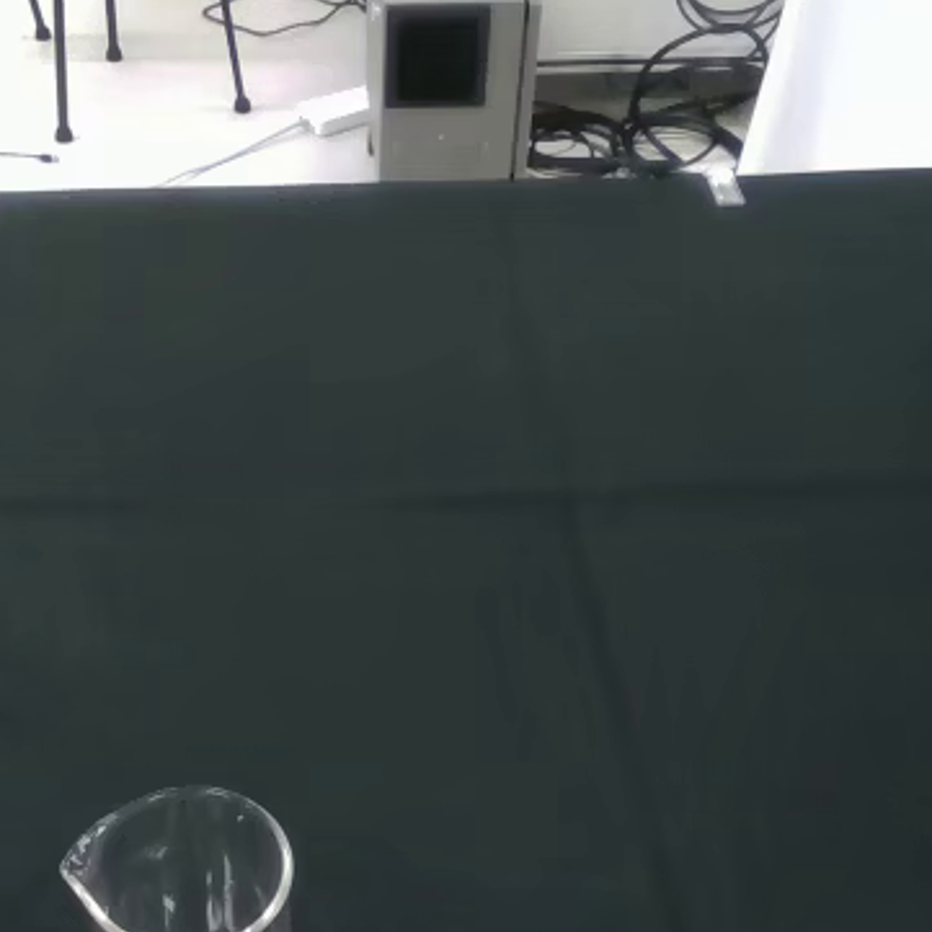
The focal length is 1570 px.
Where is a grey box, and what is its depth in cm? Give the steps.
Location: (447, 55)
Edge pixels: (370, 58), (535, 58)
Size in pixels = 535 - 370 = 165 px
Physical size ~ 22.8 cm
Distance from the camera = focal length * physical size / size in pixels = 1570 * 22.8 / 165 = 216.9 cm
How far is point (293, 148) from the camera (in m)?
2.624
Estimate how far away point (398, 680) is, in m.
0.701
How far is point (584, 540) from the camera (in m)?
0.774
